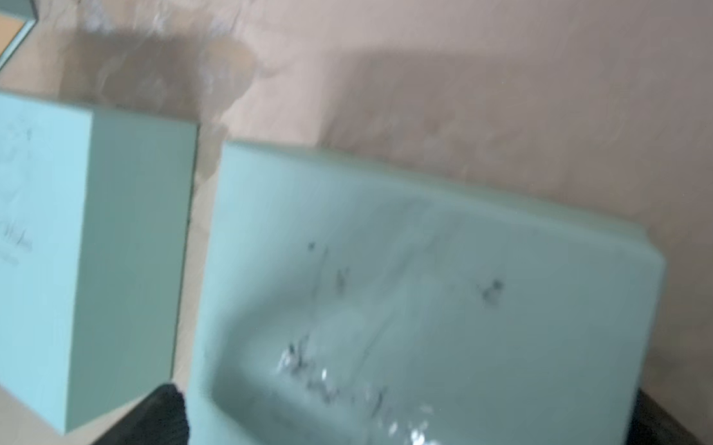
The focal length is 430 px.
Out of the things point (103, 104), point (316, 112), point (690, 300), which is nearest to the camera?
point (690, 300)

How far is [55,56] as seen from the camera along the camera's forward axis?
204 mm

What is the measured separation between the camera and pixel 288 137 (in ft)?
0.46

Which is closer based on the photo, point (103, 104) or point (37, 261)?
point (37, 261)

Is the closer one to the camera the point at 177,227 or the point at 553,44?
the point at 553,44

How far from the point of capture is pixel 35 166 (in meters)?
0.15

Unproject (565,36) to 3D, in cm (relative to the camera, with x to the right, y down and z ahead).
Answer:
(5.1, -4.2, 9.6)

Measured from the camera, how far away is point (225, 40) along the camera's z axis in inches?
5.93

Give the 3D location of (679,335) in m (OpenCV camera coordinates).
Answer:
(0.071, 0.023, 0.091)

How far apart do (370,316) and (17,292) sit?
0.13 meters

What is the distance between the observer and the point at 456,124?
0.368ft

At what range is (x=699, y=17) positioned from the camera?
0.08 meters

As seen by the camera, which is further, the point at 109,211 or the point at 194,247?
the point at 194,247

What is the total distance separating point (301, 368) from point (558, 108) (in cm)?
8.1

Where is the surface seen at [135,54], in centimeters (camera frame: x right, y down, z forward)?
(-8.7, -6.3, 17.5)

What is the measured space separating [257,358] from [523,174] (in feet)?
0.24

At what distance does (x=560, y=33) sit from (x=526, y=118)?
0.81 inches

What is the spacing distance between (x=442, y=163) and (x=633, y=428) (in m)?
0.07

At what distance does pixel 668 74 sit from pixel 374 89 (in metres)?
0.07

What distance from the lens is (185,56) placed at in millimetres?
161

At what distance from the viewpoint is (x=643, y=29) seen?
0.09 m

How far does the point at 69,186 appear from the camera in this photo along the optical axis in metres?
0.14

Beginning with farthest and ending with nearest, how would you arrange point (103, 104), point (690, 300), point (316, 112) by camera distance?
point (103, 104) → point (316, 112) → point (690, 300)
